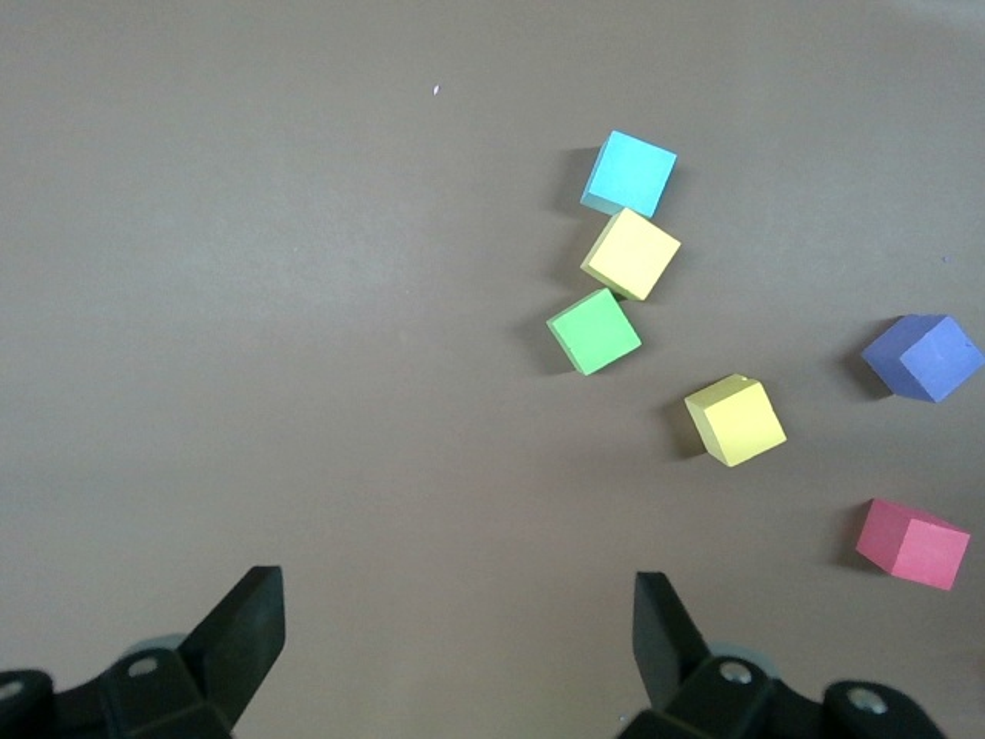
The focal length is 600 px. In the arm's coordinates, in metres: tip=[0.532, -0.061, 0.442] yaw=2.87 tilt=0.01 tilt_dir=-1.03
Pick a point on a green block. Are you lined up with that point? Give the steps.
Green block: pixel (593, 331)
Going straight down, the gripper lands at: (490, 401)
Offset right in the image ~ 0.095 m
Offset up in the image ~ 0.068 m
Image right, in the arm's axes = (cos(yaw), sin(yaw)) = (cos(2.87), sin(2.87)) = (-0.963, 0.268)
Image up, in the arm's axes = (-sin(yaw), cos(yaw)) = (-0.268, -0.963)
Move = offset right * image right + offset up * image up = 0.095 * (-0.963, 0.268) + 0.068 * (-0.268, -0.963) = (-0.110, -0.040) m
Goal = tip + move = (0.532, -0.061) + (-0.110, -0.040) = (0.422, -0.101) m
Distance to move = sqrt((-0.110)**2 + (-0.040)**2) = 0.117 m
Lined up (within 0.02 m)? 0.117 >= 0.02, so no
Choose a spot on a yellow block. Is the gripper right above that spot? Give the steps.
Yellow block: pixel (631, 254)
Going straight down, the gripper lands at: (490, 401)
Offset right in the image ~ 0.130 m
Offset up in the image ~ 0.137 m
Image right, in the arm's axes = (cos(yaw), sin(yaw)) = (cos(2.87), sin(2.87)) = (-0.963, 0.268)
Image up, in the arm's axes = (-sin(yaw), cos(yaw)) = (-0.268, -0.963)
Move = offset right * image right + offset up * image up = 0.130 * (-0.963, 0.268) + 0.137 * (-0.268, -0.963) = (-0.162, -0.097) m
Goal = tip + move = (0.532, -0.061) + (-0.162, -0.097) = (0.370, -0.158) m
Distance to move = sqrt((-0.162)**2 + (-0.097)**2) = 0.189 m
Lined up (within 0.02 m)? 0.189 >= 0.02, so no
